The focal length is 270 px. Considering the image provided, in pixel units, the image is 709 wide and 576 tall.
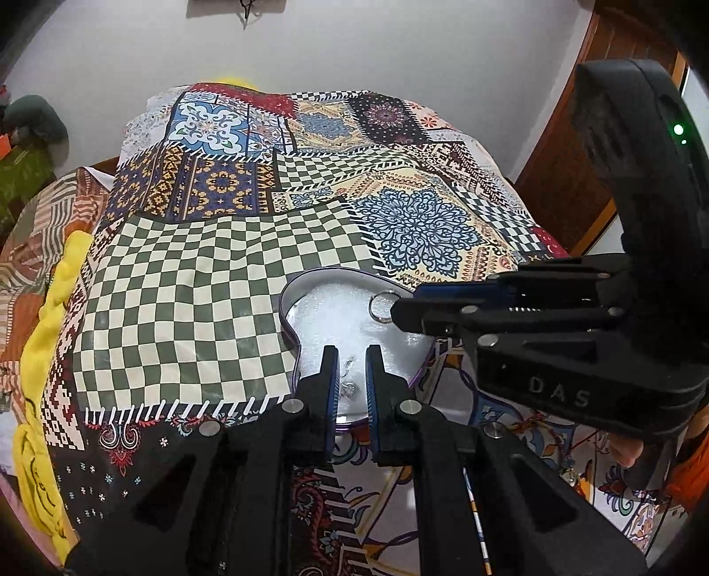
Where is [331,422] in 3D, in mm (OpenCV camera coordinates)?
(-8, 42, 77)

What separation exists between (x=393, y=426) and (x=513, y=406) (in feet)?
0.363

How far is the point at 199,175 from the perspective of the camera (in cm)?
27.7

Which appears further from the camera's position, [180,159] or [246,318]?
[180,159]

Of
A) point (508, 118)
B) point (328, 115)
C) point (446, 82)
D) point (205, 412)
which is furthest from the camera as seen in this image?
point (508, 118)

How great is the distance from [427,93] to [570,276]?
150.8 cm

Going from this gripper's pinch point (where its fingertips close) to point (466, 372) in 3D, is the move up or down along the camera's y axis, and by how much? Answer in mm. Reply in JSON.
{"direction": "down", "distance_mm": 20}

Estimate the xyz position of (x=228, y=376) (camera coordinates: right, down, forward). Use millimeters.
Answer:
(-82, 58, 155)

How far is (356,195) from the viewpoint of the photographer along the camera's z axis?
290mm

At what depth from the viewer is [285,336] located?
181 millimetres

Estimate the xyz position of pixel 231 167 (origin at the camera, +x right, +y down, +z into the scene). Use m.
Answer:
(-0.162, -0.153, 0.306)

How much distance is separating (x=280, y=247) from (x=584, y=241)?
1.322 meters

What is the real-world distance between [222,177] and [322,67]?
41.44 inches

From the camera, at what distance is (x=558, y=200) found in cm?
145.3

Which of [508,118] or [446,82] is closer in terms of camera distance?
[446,82]

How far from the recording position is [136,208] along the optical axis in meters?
0.213

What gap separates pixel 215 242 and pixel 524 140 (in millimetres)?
2255

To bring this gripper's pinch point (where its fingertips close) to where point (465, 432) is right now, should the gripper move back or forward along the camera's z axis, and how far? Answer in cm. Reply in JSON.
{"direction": "back", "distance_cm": 6.2}

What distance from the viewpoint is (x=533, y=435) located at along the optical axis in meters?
0.124

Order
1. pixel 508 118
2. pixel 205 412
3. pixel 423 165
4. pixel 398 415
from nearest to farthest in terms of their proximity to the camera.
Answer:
1. pixel 398 415
2. pixel 205 412
3. pixel 423 165
4. pixel 508 118

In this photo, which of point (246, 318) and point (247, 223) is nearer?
point (246, 318)

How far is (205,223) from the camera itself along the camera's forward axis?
0.792ft

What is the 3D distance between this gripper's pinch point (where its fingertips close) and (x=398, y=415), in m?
0.056

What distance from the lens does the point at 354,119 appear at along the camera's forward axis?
552 mm

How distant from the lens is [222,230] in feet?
0.757

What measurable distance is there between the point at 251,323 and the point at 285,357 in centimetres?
3.4

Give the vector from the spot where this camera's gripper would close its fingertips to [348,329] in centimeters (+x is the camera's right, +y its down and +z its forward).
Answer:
(-0.4, -0.8, 3.5)
